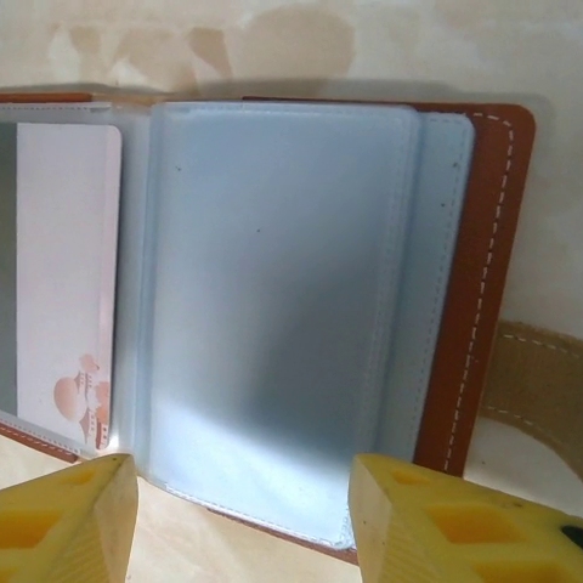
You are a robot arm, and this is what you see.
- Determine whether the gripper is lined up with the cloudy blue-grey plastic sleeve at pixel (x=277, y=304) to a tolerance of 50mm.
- Yes
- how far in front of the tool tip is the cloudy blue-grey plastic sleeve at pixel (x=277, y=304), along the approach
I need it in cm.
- About 2.6cm
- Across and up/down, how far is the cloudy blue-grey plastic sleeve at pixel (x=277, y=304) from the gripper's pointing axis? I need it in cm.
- Right 0.8cm, then up 2.5cm
